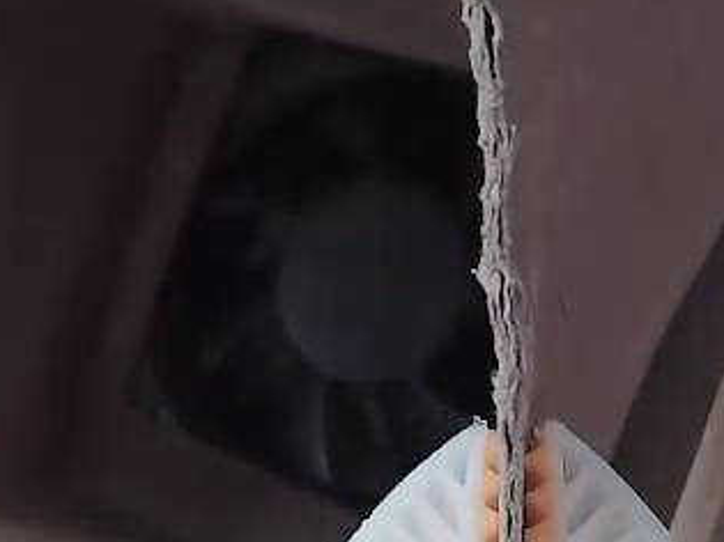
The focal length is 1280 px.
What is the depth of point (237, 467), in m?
0.29
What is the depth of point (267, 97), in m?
0.28
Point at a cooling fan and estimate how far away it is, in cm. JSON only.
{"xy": [327, 302], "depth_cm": 26.3}
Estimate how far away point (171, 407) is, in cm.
26.9
